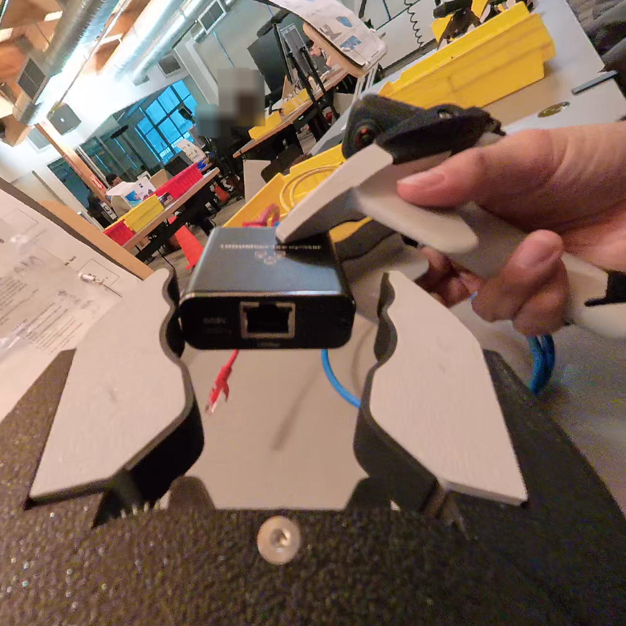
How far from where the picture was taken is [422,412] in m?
0.075

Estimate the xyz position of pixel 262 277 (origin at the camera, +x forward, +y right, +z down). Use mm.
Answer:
(110, -17, -12)

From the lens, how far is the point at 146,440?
0.064 meters

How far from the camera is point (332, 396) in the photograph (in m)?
0.312

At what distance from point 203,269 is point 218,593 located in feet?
0.289

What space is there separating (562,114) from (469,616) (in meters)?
0.607

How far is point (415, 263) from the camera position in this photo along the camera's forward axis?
18.4cm

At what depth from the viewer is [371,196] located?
0.135 m

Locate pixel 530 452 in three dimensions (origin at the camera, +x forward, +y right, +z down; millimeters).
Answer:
(69, 39, 25)

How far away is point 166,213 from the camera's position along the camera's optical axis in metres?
1.911

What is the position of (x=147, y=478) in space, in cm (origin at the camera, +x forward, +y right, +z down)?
(6.3, -3.1, 3.0)

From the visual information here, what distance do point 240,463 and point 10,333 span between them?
327 millimetres

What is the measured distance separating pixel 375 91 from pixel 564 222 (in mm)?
1630

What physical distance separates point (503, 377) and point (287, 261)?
7.1 cm

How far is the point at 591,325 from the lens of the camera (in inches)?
6.31

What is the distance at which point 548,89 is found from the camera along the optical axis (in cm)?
57.0

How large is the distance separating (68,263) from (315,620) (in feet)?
1.770

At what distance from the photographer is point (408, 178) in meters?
0.138
